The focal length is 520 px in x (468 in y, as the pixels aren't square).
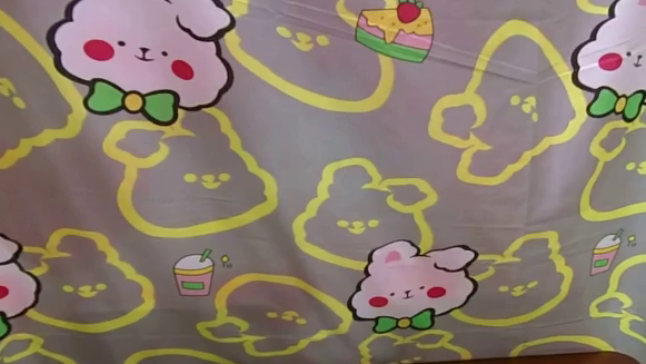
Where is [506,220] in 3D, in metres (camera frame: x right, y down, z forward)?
(0.254, 0.059, 0.704)

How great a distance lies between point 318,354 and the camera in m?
0.828

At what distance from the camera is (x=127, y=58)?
0.639 m

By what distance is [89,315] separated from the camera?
2.584 feet

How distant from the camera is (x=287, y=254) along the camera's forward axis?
73.8 cm

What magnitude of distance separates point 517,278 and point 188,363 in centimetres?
54.5

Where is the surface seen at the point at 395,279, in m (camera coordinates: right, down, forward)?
(0.109, 0.162, 0.764)

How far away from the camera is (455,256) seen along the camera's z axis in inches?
28.99

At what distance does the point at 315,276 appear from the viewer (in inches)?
29.63

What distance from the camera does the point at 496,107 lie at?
0.652 metres

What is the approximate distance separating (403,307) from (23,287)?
548 millimetres

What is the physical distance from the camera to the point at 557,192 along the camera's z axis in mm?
695

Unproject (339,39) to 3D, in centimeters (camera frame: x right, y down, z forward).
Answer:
(2.2, -17.7, 61.9)

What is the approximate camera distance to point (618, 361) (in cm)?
85.0

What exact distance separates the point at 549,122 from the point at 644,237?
0.277 metres
